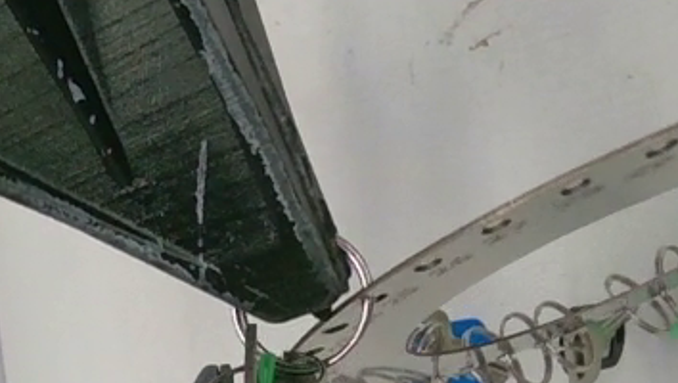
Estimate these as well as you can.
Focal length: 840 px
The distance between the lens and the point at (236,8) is five inches.
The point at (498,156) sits fourteen inches from the camera.
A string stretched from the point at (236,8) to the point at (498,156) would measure nine inches.
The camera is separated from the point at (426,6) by fifteen inches.
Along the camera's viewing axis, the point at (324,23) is sixteen inches out.
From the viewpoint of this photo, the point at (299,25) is seventeen inches away.
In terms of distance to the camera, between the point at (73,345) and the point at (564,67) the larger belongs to the point at (73,345).
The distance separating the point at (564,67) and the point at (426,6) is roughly three inches.
